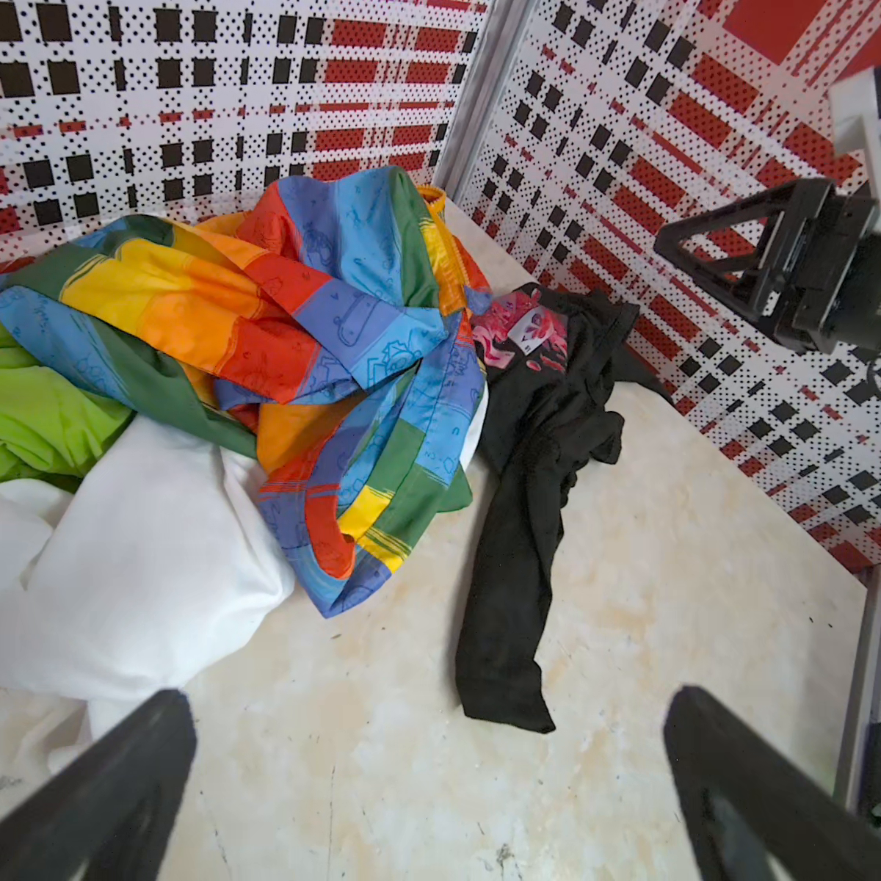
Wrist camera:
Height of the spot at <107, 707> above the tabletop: 32 mm
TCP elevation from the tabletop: 257 mm
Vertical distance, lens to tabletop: 358 mm
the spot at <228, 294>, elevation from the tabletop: 97 mm
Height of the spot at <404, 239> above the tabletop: 140 mm
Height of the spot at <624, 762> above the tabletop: 0 mm
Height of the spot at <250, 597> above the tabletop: 49 mm
